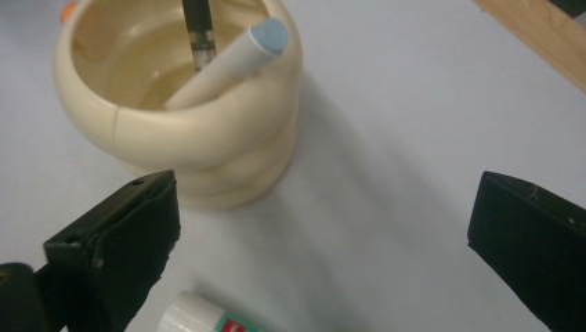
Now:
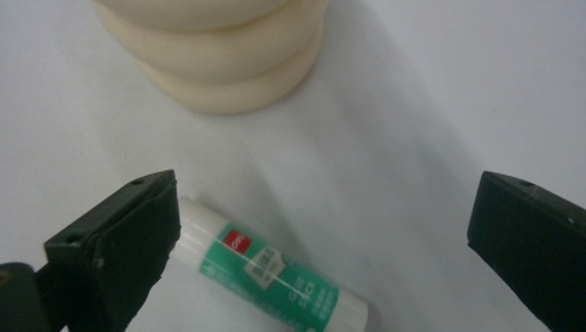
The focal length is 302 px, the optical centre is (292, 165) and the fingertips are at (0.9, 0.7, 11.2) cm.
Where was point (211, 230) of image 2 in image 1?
[209, 322]
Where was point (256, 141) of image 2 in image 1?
[245, 230]
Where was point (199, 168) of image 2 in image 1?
[195, 258]
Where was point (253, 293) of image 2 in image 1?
out of view
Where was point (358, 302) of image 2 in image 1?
out of view
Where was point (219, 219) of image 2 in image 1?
[215, 309]
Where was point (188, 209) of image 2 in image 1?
[185, 300]
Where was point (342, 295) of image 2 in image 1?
out of view
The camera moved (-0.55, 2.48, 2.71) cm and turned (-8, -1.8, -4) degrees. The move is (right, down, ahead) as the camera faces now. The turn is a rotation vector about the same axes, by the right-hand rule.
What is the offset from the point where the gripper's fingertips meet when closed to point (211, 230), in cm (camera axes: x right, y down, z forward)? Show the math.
In image 1: (209, 322)
Lens distortion: small
Without the rotation = (209, 322) rotated by (8, 1.8, 4) degrees = (215, 265)
Shift in y = 265 - 230 = 35 px
Pixels from centre = 265 - 165 = 100 px
Depth = (focal length * move down - pixels from centre * move ahead) / shift = (302 * 2.48 - 100 * 2.71) / 35 = (748.96 - 271) / 35 = 477.96 / 35 = 13.7 cm
Right of the camera = (x - centre x) * depth / focal length = (211 - 292) * 13.7 / 302 = -3.7 cm
Down from the camera = (y - centre y) * depth / focal length = (230 - 165) * 13.7 / 302 = 2.9 cm
Offset = (right, down, depth) - fingertips = (-3.7, 2.9, 13.7) - (0.9, 0.7, 11.2) = (-4.6, 2.2, 2.5) cm
Between the fingers? no
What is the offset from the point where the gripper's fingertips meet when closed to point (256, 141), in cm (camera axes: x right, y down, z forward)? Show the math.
In image 1: (245, 230)
Lens distortion: small
Without the rotation = (245, 230) rotated by (8, 1.8, 4) degrees = (253, 184)
Shift in y = 184 - 141 = 43 px
Pixels from centre = 184 - 165 = 19 px
Depth = (focal length * move down - pixels from centre * move ahead) / shift = (302 * 2.48 - 19 * 2.71) / 43 = (748.96 - 51.49) / 43 = 697.47 / 43 = 16.2 cm
Right of the camera = (x - centre x) * depth / focal length = (256 - 292) * 16.2 / 302 = -1.9 cm
Down from the camera = (y - centre y) * depth / focal length = (141 - 165) * 16.2 / 302 = -1.3 cm
Offset = (right, down, depth) - fingertips = (-1.9, -1.3, 16.2) - (0.9, 0.7, 11.2) = (-2.8, -2.0, 5.0) cm
Between the fingers? no
